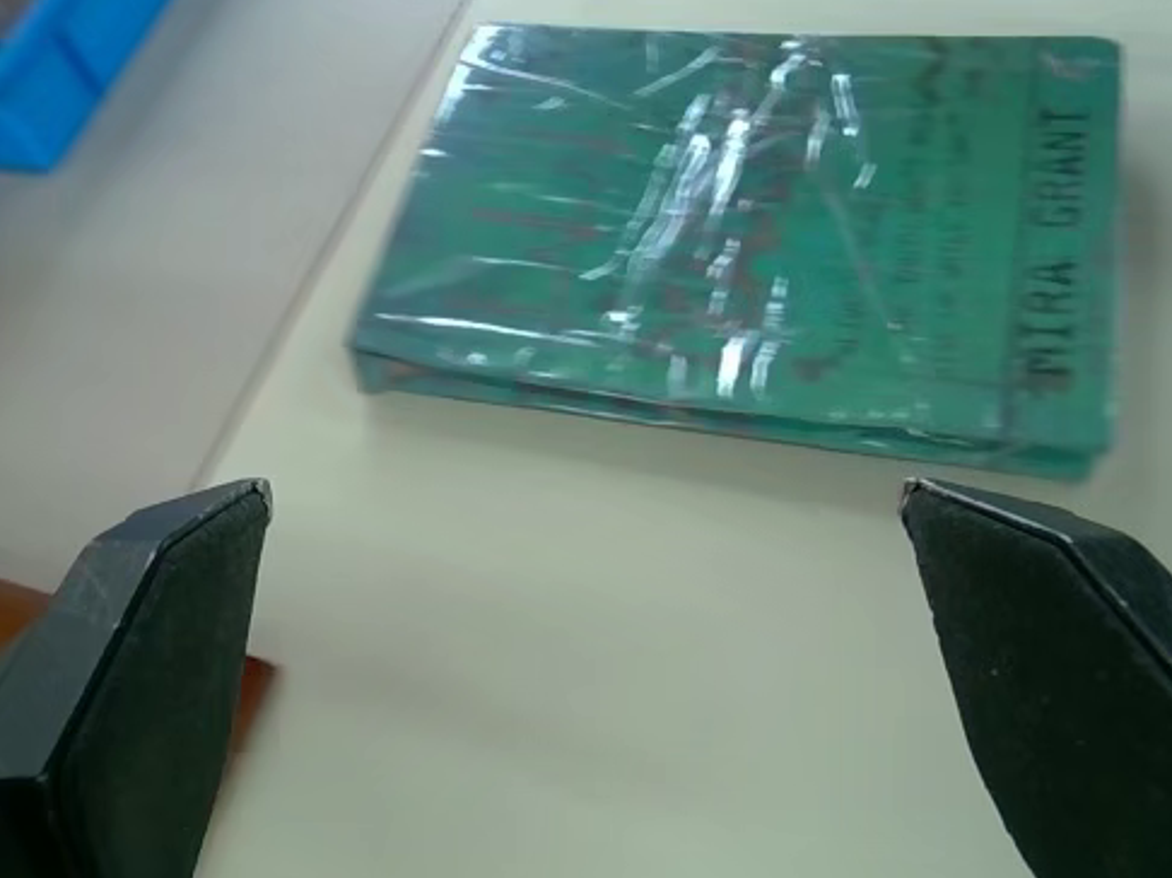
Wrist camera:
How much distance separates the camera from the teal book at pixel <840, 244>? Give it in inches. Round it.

12 in.

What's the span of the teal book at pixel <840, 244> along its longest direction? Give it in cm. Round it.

Approximately 24 cm.

